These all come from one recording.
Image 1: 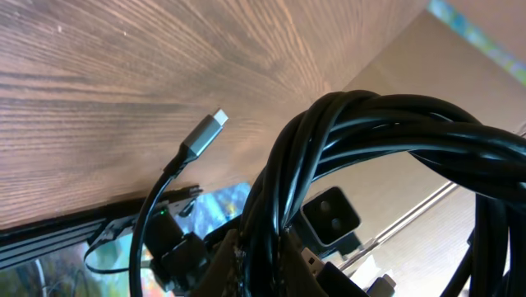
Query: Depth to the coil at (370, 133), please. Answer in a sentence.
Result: It's 8.9 cm away.
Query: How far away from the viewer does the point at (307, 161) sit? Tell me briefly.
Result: 8.2 cm.
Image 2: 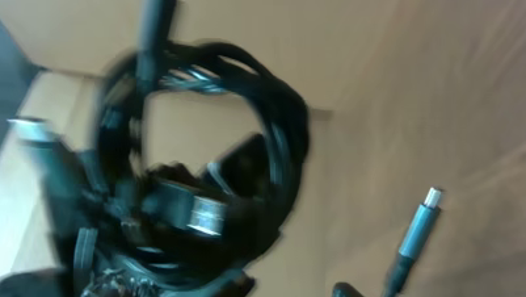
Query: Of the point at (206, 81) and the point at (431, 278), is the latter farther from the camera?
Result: yes
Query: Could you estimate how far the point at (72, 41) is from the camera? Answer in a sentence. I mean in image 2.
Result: The camera is 87.7 cm from the point at (72, 41).
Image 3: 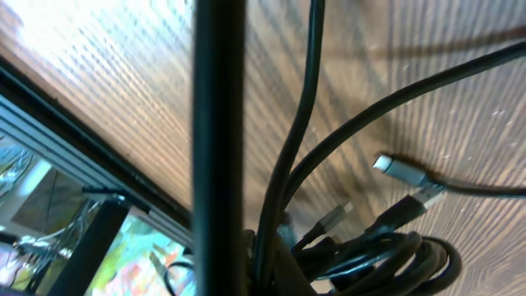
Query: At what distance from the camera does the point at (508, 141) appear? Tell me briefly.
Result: 12.3 cm, roughly.
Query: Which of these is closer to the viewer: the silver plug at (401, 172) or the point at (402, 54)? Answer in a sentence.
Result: The point at (402, 54) is nearer the lens.
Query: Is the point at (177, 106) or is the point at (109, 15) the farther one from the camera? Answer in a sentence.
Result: That's the point at (177, 106).
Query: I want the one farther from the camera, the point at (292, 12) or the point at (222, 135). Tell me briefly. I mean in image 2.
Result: the point at (222, 135)
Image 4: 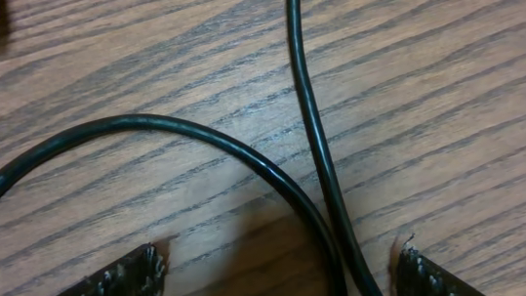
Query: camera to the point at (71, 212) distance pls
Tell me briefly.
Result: 10.4 cm or so.
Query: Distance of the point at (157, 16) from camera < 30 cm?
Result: yes
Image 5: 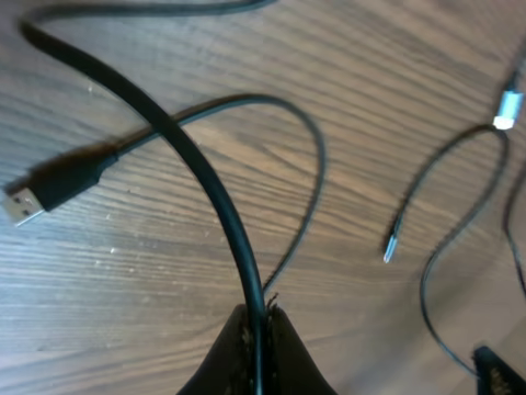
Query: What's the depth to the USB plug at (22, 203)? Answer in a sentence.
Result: I'd estimate 15.7 cm.
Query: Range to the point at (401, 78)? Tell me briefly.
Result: Maybe 22.0 cm.
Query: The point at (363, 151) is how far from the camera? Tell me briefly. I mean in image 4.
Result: 10.5 cm from the camera.
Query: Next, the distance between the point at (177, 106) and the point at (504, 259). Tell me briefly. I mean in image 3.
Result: 28.6 cm or so.
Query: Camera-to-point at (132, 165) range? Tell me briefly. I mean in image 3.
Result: Around 23.5 cm.
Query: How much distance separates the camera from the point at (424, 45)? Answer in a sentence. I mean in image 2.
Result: It's roughly 51.7 cm from the lens.
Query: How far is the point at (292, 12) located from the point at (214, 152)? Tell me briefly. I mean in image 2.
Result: Somewhere around 42.9 cm.
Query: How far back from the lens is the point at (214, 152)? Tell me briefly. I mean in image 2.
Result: Close to 105.3 cm.
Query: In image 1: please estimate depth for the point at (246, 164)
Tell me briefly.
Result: About 78.7 cm from the camera.
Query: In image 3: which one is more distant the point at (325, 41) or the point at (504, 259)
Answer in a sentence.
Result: It's the point at (504, 259).
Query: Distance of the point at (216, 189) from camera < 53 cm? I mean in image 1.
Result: no
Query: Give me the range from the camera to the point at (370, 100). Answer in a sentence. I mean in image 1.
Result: I'd estimate 8.9 cm.
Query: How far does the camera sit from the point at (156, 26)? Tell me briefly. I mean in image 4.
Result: 11.5 cm or so.
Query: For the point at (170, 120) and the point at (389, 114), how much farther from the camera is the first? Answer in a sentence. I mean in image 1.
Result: Depth difference is 25.0 cm.
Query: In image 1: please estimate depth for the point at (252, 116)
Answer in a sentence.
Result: Its depth is about 52.2 cm.
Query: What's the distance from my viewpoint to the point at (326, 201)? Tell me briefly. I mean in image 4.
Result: Approximately 10.2 cm.
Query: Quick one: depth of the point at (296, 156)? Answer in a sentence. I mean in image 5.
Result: It's roughly 21.6 cm from the lens.
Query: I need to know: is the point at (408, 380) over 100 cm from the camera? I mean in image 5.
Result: no
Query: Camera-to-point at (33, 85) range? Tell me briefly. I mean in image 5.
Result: Roughly 13.5 cm from the viewpoint.
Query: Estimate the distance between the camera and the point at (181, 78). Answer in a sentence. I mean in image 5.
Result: The depth is 15.9 cm.
